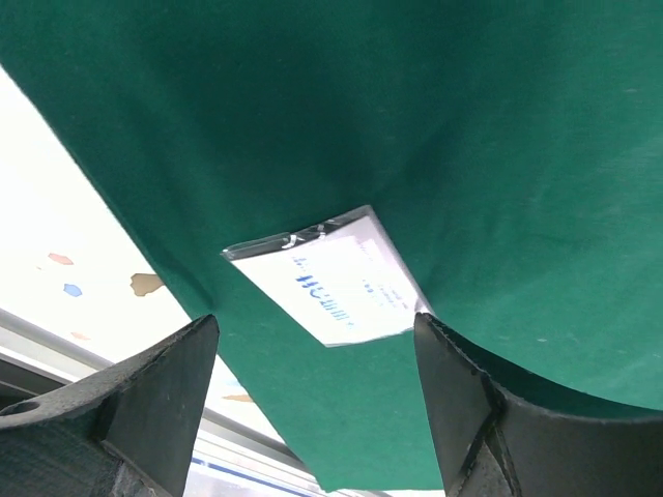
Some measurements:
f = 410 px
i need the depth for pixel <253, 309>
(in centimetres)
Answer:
Looking through the camera, pixel <253, 309> is about 15.7 centimetres away.
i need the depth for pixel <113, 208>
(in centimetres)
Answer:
Looking through the camera, pixel <113, 208> is about 11.6 centimetres away.
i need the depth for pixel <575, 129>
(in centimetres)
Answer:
Looking through the camera, pixel <575, 129> is about 9.2 centimetres away.
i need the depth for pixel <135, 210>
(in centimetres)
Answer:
Looking through the camera, pixel <135, 210> is about 11.6 centimetres away.
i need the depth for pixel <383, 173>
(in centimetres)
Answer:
Looking through the camera, pixel <383, 173> is about 10.3 centimetres away.
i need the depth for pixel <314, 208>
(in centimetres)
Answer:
Looking through the camera, pixel <314, 208> is about 11.3 centimetres away.
